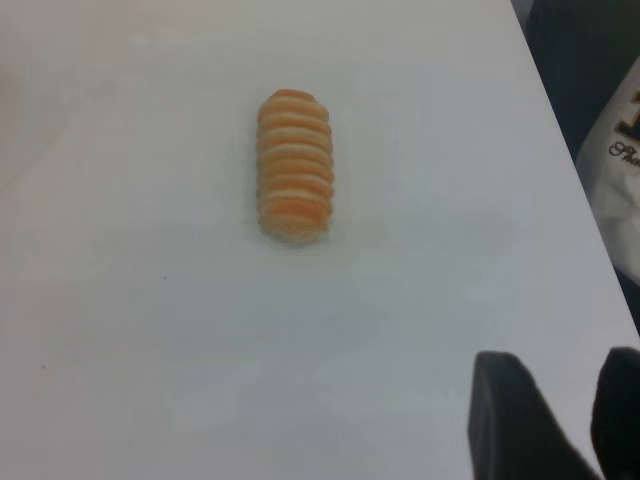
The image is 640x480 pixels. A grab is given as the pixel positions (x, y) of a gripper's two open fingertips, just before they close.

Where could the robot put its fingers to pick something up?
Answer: [[245, 169], [344, 168]]

